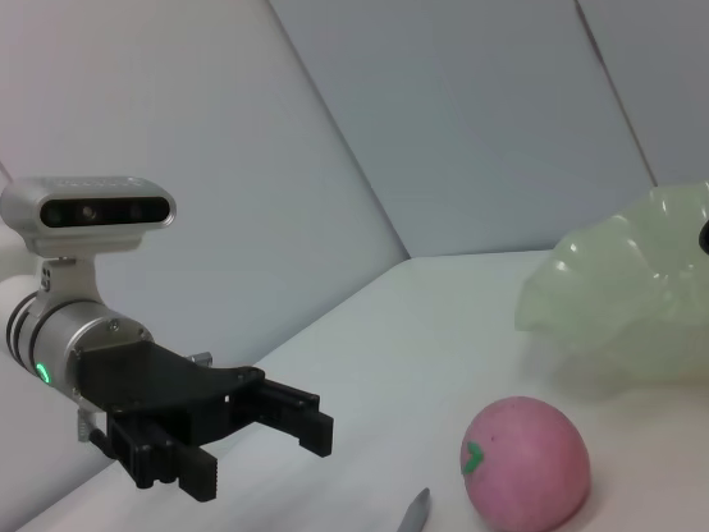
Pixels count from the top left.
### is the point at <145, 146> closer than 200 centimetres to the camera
Yep.

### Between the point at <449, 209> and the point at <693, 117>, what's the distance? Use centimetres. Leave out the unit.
35.3

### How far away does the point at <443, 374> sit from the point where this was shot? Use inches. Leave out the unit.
24.2

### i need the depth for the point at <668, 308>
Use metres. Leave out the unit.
0.523

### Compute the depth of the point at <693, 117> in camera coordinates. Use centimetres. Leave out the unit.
56.4

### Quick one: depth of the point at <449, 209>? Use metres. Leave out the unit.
0.887

